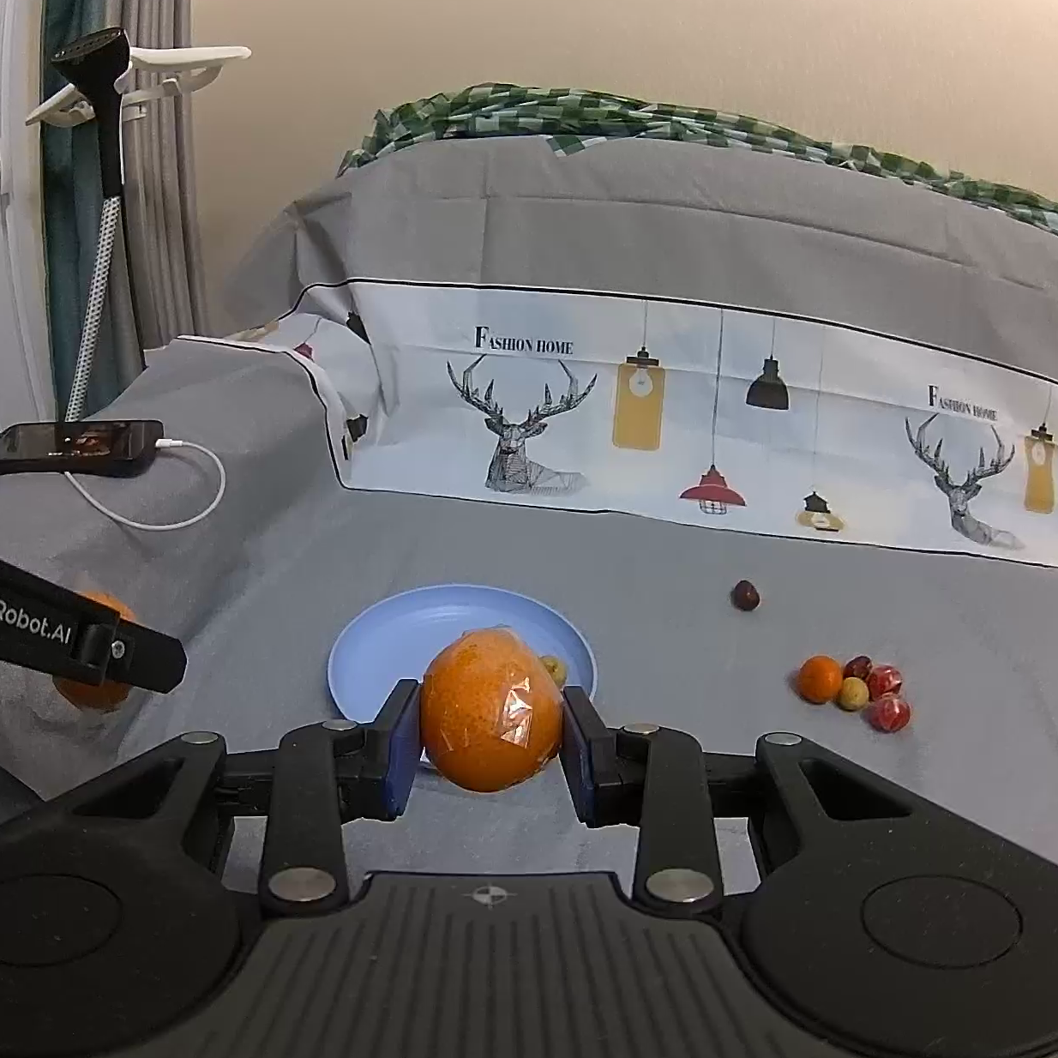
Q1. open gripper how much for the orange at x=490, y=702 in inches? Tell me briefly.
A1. Close to 1.2 inches.

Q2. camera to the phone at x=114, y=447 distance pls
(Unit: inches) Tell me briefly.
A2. Approximately 17.5 inches.

